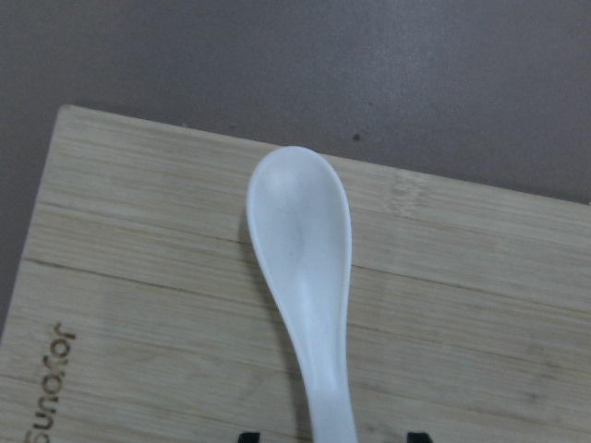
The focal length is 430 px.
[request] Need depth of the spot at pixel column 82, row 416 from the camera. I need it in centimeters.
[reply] 16.0 cm.
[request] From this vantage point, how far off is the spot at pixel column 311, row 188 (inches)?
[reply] 6.0 in.
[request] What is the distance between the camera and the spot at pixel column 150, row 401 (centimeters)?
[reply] 16.1 cm.
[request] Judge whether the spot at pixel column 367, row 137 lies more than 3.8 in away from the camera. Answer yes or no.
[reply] Yes.
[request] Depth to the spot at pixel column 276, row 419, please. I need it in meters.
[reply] 0.160 m.
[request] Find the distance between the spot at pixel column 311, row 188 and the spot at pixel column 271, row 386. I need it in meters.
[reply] 0.076 m.
